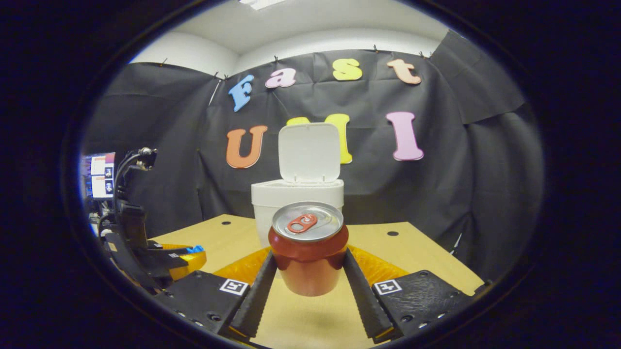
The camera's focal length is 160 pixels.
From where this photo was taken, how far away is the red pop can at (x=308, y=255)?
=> Approximately 9.2 cm.
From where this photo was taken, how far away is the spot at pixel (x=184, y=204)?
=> Approximately 80.3 cm.
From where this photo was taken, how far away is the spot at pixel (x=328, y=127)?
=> Approximately 44.5 cm.
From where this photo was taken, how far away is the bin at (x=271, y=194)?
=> Approximately 29.7 cm.
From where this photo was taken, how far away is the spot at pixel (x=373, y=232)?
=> Approximately 63.9 cm.
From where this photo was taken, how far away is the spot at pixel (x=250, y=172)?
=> Approximately 89.0 cm.
